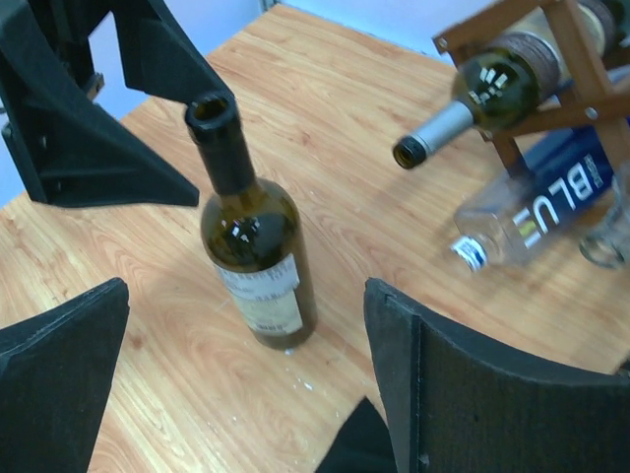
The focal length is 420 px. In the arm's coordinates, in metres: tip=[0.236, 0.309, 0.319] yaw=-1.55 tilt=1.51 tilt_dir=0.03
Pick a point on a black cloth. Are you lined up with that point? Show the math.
Black cloth: pixel (359, 453)
Where the gripper would land, going straight down: (312, 447)
Gap right in the picture ≈ 0.041 m
Gap up in the picture ≈ -0.012 m
Picture right, in the arm's axes = (cos(yaw), sin(yaw)) = (cos(-1.55), sin(-1.55)) = (0.021, -1.000)
Picture up, in the arm's axes = (-sin(yaw), cos(yaw)) = (1.000, 0.021)
Move = gap right × picture right + gap up × picture up = 0.041 × (0.021, -1.000) + (-0.012) × (1.000, 0.021) = (-0.011, -0.041) m
Target = tip + move = (0.236, 0.309) + (-0.011, -0.041) = (0.225, 0.268) m
Length of the move = √((-0.011)² + (-0.041)²) = 0.042 m
Lined up (within 0.02 m)? 0.042 ≥ 0.02, so no
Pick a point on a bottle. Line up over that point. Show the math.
Bottle: pixel (252, 236)
Where the gripper would land, going straight down: (312, 447)
Gap right in the picture ≈ -0.017 m
Gap up in the picture ≈ 0.095 m
Picture right, in the arm's axes = (cos(yaw), sin(yaw)) = (cos(-1.55), sin(-1.55)) = (0.021, -1.000)
Picture up, in the arm's axes = (-sin(yaw), cos(yaw)) = (1.000, 0.021)
Move = gap right × picture right + gap up × picture up = -0.017 × (0.021, -1.000) + 0.095 × (1.000, 0.021) = (0.095, 0.019) m
Target = tip + move = (0.236, 0.309) + (0.095, 0.019) = (0.331, 0.328) m
Length of the move = √(0.095² + 0.019²) = 0.097 m
Already lined up (within 0.02 m)? 0.097 ≥ 0.02, so no
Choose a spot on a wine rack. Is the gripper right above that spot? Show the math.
Wine rack: pixel (598, 102)
Where the gripper would land, going straight down: (312, 447)
Gap right in the picture ≈ 0.253 m
Gap up in the picture ≈ 0.207 m
Picture right, in the arm's axes = (cos(yaw), sin(yaw)) = (cos(-1.55), sin(-1.55)) = (0.021, -1.000)
Picture up, in the arm's axes = (-sin(yaw), cos(yaw)) = (1.000, 0.021)
Move = gap right × picture right + gap up × picture up = 0.253 × (0.021, -1.000) + 0.207 × (1.000, 0.021) = (0.212, -0.249) m
Target = tip + move = (0.236, 0.309) + (0.212, -0.249) = (0.448, 0.060) m
Length of the move = √(0.212² + (-0.249)²) = 0.327 m
Lined up (within 0.02 m)? 0.327 ≥ 0.02, so no
